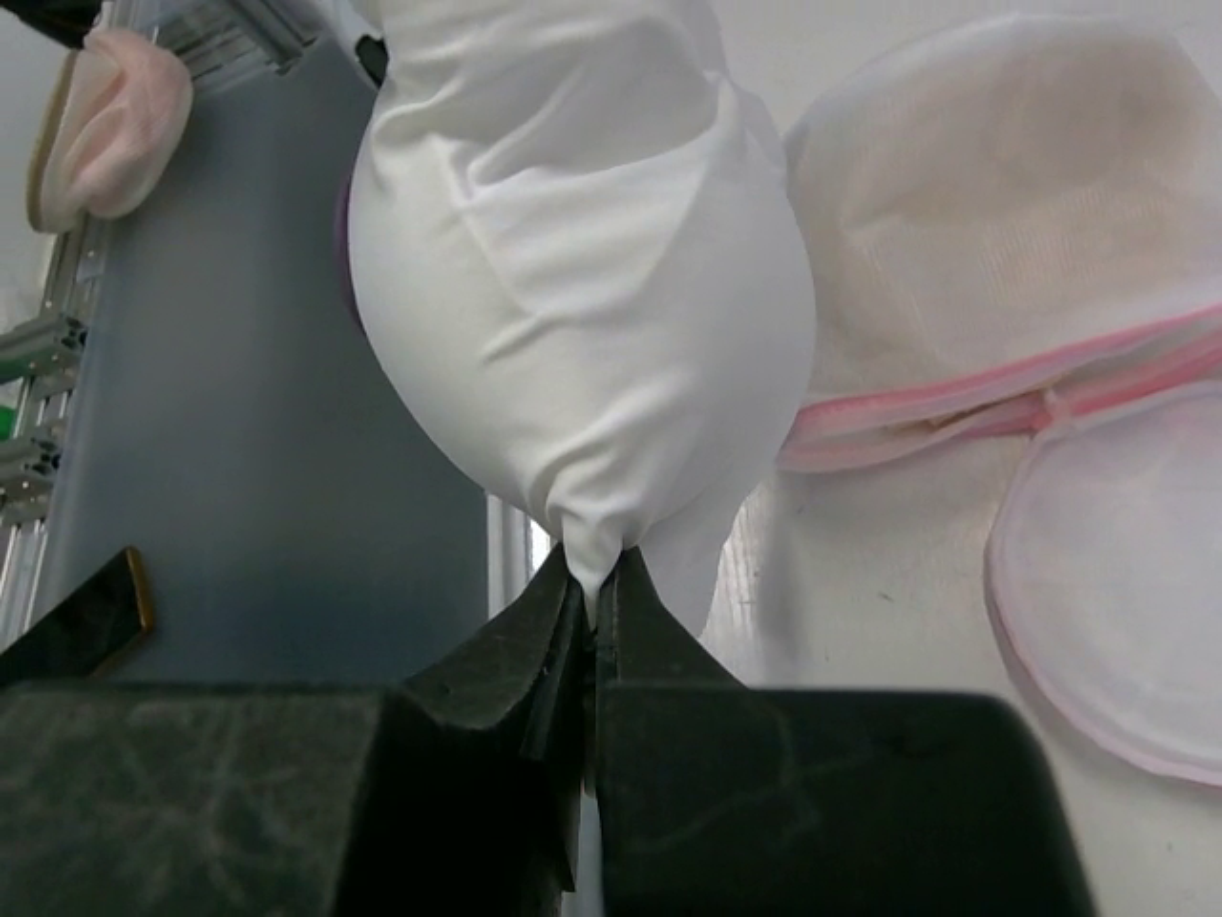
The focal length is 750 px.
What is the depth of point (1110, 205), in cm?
30.6
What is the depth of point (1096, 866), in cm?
29.1
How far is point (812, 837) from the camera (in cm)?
2.9
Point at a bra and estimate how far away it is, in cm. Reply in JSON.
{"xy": [573, 268], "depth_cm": 12.2}
